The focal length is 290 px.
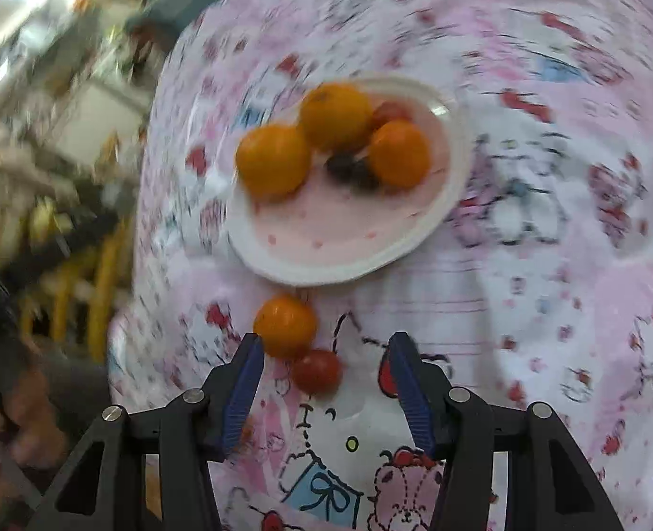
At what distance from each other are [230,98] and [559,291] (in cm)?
39.6

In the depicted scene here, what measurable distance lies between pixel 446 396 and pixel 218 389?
0.069 meters

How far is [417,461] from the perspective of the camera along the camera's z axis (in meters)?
0.128

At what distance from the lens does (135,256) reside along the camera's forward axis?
0.388m

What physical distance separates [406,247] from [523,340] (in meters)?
0.082

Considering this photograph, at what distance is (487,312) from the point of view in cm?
13.7

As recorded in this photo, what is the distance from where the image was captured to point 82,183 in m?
1.535

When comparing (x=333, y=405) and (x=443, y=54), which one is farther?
(x=443, y=54)

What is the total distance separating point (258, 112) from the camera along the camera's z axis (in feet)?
0.942

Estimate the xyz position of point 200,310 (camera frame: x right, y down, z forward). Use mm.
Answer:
(-109, 39, 236)

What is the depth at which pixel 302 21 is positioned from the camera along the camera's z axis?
338 millimetres

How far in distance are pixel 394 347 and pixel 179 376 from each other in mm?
206

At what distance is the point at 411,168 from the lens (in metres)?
0.174

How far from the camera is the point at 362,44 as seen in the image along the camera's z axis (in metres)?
0.241

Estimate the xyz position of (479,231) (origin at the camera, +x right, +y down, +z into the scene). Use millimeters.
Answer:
(89, -20, 153)

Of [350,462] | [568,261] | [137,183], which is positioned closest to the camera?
[568,261]

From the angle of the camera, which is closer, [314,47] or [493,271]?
[493,271]
